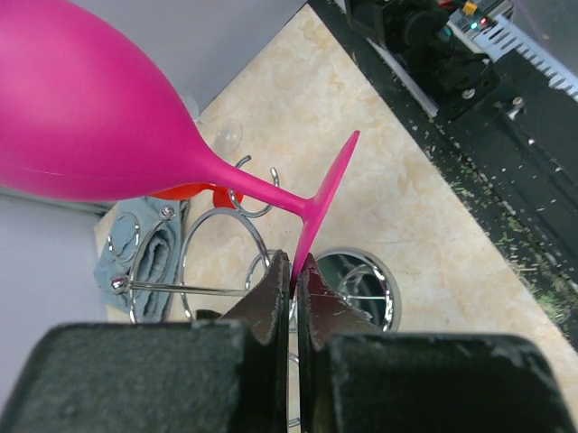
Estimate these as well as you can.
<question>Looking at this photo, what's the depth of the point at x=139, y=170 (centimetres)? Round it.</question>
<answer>approximately 13 centimetres</answer>
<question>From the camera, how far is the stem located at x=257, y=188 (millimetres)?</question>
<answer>approximately 145 millimetres</answer>
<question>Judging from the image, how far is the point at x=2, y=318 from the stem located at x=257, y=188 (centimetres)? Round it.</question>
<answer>approximately 72 centimetres</answer>
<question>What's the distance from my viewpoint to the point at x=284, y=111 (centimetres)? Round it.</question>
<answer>approximately 59 centimetres</answer>
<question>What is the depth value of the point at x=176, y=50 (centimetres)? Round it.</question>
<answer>approximately 66 centimetres</answer>
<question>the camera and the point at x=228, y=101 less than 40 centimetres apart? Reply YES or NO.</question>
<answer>NO</answer>
